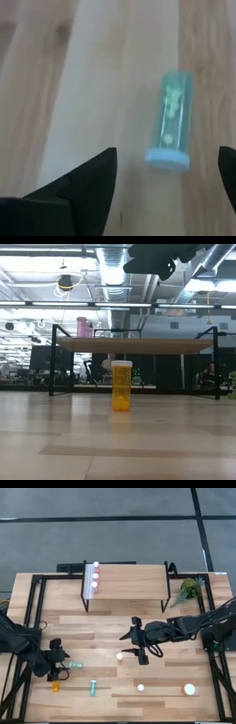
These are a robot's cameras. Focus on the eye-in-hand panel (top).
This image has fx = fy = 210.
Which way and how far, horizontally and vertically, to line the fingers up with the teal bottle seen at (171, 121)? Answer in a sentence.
To point right at the teal bottle seen at (171, 121), I need to shift 0.5cm to the right and 0.5cm up.

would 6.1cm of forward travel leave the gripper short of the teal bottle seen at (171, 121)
No.

